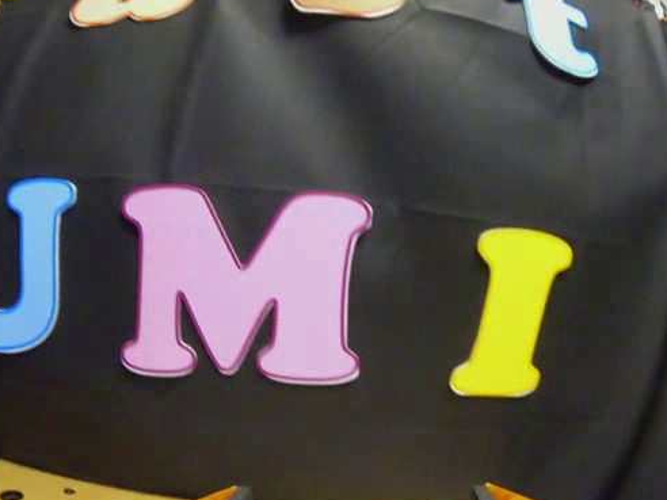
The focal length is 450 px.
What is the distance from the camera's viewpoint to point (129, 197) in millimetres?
601

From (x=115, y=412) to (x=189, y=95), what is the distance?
0.593 meters

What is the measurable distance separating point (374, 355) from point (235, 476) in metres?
0.355

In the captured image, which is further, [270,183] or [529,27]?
[529,27]

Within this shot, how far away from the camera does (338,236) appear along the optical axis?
63.1 centimetres

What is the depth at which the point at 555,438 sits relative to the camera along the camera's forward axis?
67.6cm

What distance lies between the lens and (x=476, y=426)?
2.175 feet

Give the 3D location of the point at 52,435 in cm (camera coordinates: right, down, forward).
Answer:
(-52.9, 36.4, 60.7)

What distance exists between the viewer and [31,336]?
1.849 ft

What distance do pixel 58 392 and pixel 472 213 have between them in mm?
764

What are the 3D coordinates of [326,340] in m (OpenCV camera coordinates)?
(-0.011, 0.151, 0.626)

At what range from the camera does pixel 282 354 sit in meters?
0.619

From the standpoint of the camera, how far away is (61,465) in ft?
2.031

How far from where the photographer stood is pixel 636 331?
0.669 metres

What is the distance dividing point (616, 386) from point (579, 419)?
0.103 meters

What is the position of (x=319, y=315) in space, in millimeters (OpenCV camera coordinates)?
(-21, 107, 624)

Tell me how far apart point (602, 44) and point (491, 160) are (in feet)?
1.649

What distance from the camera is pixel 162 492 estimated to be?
2.127 ft

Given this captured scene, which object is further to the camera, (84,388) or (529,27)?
(529,27)

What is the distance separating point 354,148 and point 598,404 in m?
0.692
